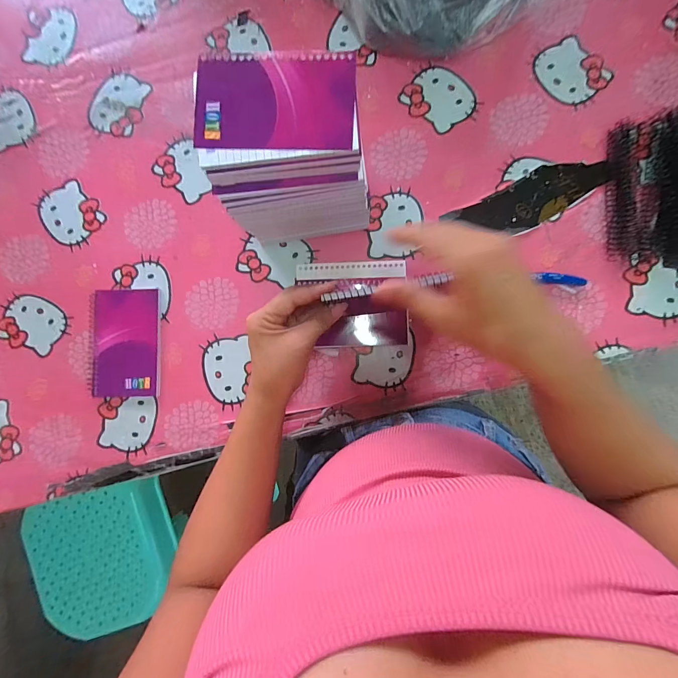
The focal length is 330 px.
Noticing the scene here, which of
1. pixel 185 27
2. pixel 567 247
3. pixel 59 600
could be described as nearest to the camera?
pixel 567 247

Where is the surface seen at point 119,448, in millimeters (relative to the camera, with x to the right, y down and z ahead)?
(-265, 132, 399)

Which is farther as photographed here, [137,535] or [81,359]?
[137,535]

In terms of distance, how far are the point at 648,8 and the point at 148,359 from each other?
73.2 centimetres

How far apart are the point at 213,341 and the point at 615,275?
47.1 centimetres

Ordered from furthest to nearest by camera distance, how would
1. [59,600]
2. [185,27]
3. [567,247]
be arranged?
[59,600] > [185,27] > [567,247]

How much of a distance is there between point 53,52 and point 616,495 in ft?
2.601

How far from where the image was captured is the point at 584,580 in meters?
0.147

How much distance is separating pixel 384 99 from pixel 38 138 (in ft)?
1.472

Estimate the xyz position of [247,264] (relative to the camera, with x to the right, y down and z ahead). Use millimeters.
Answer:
(-112, -91, 405)

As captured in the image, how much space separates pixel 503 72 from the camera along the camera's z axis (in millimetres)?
396

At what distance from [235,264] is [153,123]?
0.216 m

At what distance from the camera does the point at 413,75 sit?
0.405 metres

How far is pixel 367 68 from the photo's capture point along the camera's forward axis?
0.413 metres

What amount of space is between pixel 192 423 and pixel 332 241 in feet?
0.905

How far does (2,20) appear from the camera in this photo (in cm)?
44.0

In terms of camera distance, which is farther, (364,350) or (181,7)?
(181,7)

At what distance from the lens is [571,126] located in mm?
390

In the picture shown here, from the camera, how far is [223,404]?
0.397m

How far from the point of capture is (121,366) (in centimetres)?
40.1

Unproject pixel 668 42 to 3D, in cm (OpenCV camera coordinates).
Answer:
(38.7, -34.8, 38.8)

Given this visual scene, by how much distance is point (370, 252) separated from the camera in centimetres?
39.6
